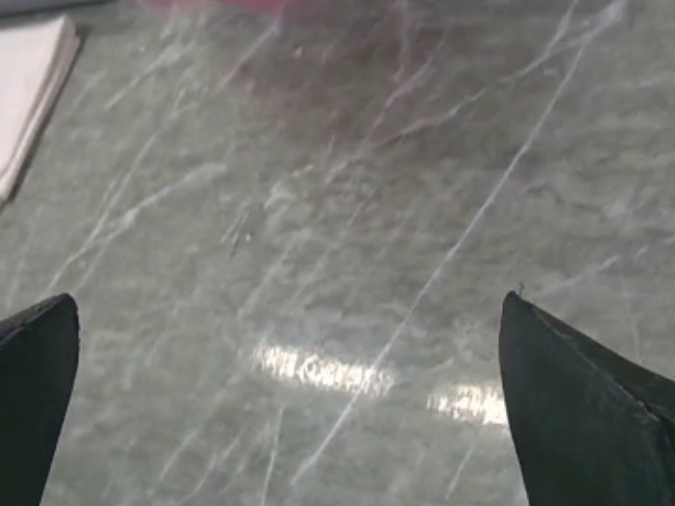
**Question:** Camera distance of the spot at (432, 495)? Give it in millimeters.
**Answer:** Looks like 399 mm.

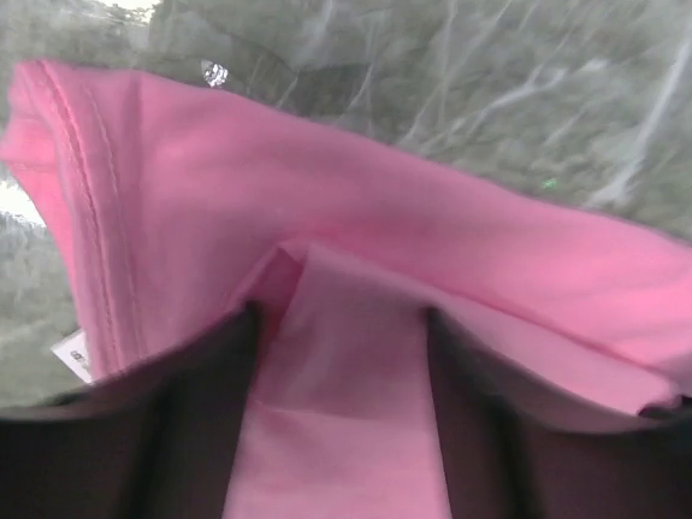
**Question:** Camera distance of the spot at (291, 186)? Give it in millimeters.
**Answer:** Looks like 133 mm.

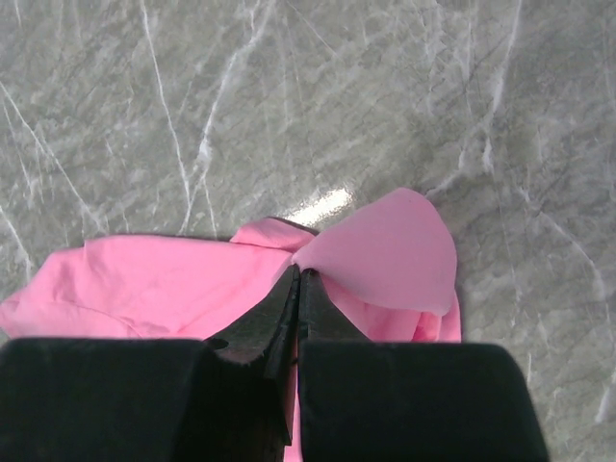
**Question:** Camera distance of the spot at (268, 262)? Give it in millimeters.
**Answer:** Looks like 293 mm.

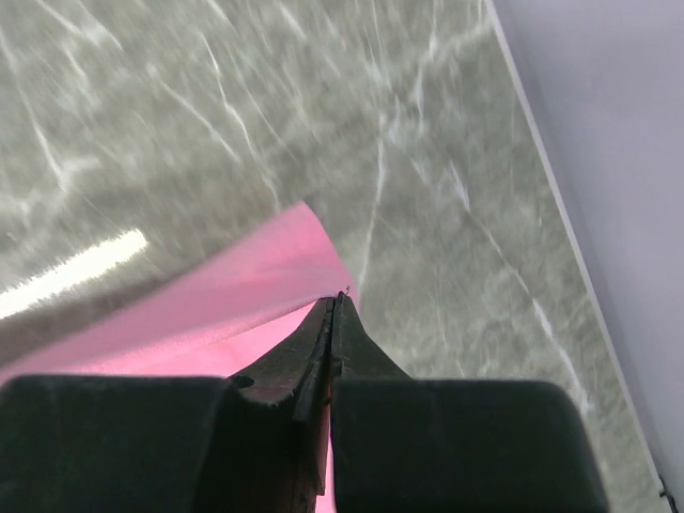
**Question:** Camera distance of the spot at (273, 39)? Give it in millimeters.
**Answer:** Looks like 226 mm.

